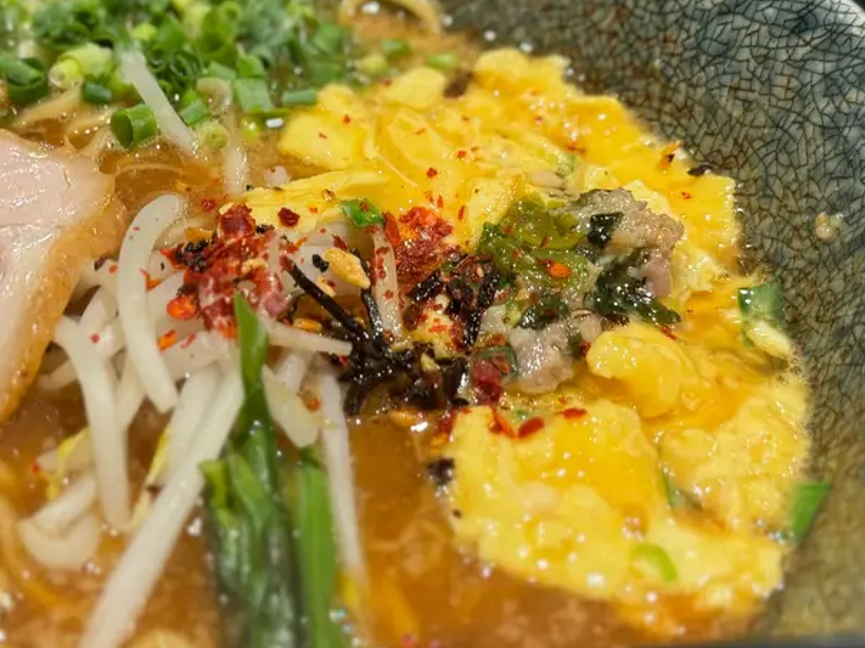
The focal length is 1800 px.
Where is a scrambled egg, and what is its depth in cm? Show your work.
Pixel: (640, 396)
Opposite edges: (418, 70), (749, 612)
Size in pixels = √((749 - 418)² + (612 - 70)²) = 635 px
Real size ≈ 7.7 cm
Depth = focal length × real size / size in pixels = 1800 × 7.7 / 635 = 21.8 cm
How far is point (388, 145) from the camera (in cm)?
25.4
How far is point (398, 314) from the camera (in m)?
0.227
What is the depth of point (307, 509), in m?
0.207
